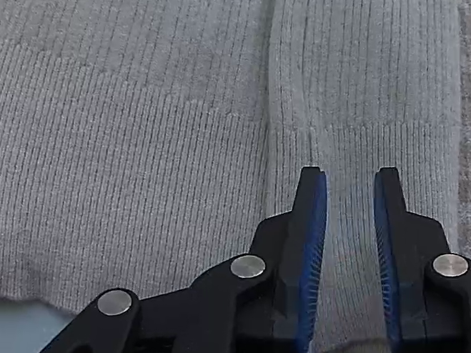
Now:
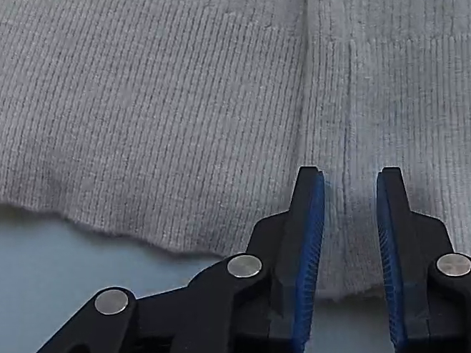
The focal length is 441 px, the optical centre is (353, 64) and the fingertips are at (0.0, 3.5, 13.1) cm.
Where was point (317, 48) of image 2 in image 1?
[280, 138]
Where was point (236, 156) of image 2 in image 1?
[205, 242]
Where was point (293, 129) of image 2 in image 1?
[256, 213]
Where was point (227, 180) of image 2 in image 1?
[198, 264]
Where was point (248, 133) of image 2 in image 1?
[214, 220]
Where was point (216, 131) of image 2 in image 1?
[185, 218]
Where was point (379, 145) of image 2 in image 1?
[338, 226]
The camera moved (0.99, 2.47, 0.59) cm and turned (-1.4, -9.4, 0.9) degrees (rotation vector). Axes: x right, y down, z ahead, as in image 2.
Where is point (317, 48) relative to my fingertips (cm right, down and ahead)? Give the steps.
Same point in image 1: (280, 138)
Lens distortion: small
Corrected for the turn = (280, 138) rotated by (1.4, 9.4, -0.9) degrees = (354, 127)
Parallax in y = 127 − 48 = 79 px
Pixels from centre = 127 − 64 = 63 px
Depth = (focal length × move down − pixels from centre × move ahead) ÷ parallax = (441 × 2.47 − 63 × 0.59) ÷ 79 = (1089.27 − 37.17) ÷ 79 = 1052.1 ÷ 79 = 13.3 cm
Right of the camera = (x − centre x) × depth ÷ focal length = (317 − 353) × 13.3 ÷ 441 = -1.1 cm
Down from the camera = (y − centre y) × depth ÷ focal length = (48 − 64) × 13.3 ÷ 441 = -0.5 cm
Offset = (right, down, depth) − fingertips = (-1.1, -0.5, 13.3) − (0.0, 3.5, 13.1) = (-1.1, -4.0, 0.2) cm
Between the fingers? no
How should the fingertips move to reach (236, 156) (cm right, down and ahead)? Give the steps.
Same point in image 1: (205, 242)
Lens distortion: too large to triangulate
Depth by eye ≈ 12.2 cm
Right of the camera ≈ -3.4 cm
Down from the camera ≈ 2.7 cm
Offset = (right, down, depth) − fingertips = (-3.4, 2.7, 12.2) − (0.0, 3.5, 13.1) = (-3.4, -0.8, -0.9) cm
Between the fingers? maybe
